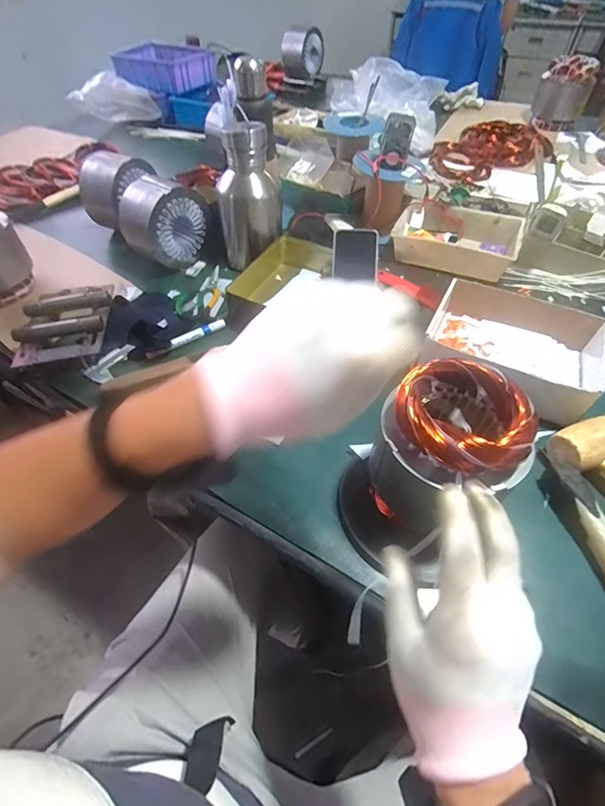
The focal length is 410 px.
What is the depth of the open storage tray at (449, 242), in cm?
87.5
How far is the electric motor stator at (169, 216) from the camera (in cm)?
81.9
